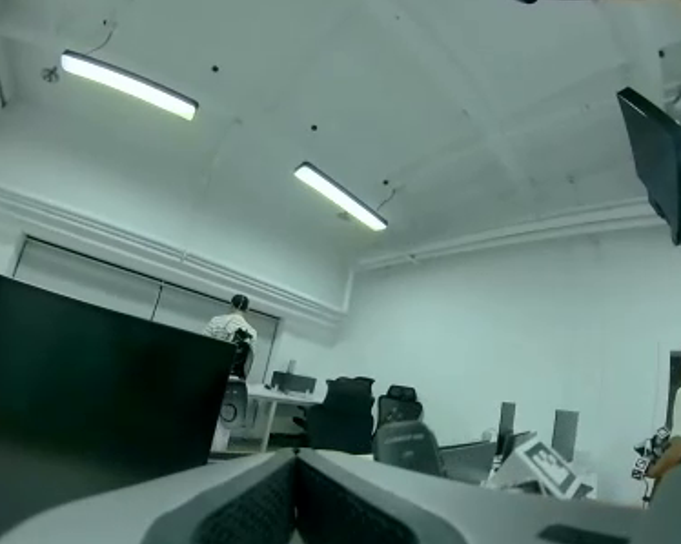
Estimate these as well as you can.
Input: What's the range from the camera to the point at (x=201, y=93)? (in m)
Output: 2.29
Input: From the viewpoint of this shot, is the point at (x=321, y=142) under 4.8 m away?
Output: Yes
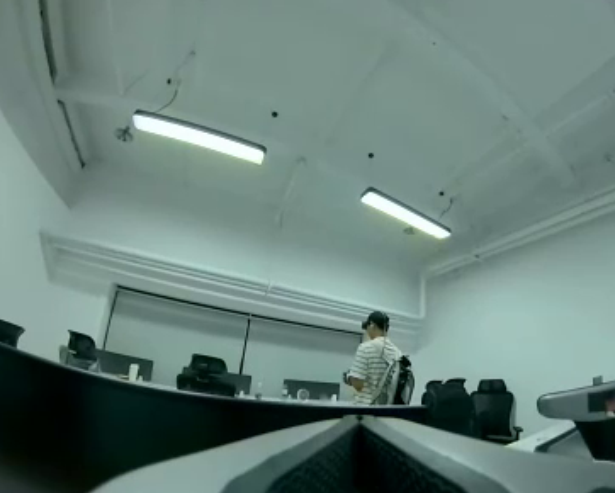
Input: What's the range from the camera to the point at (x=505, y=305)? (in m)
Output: 2.60
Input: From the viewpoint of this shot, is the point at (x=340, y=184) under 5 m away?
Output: Yes
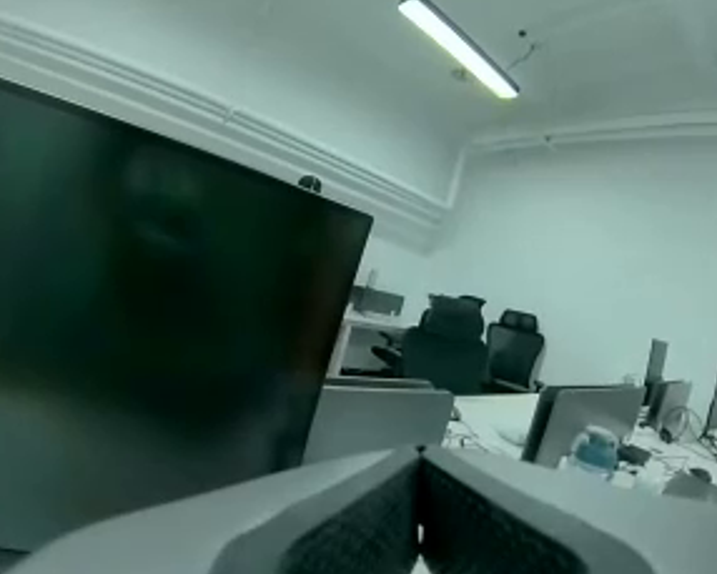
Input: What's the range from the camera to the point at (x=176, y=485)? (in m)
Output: 0.28
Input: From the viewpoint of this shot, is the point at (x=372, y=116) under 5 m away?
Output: Yes
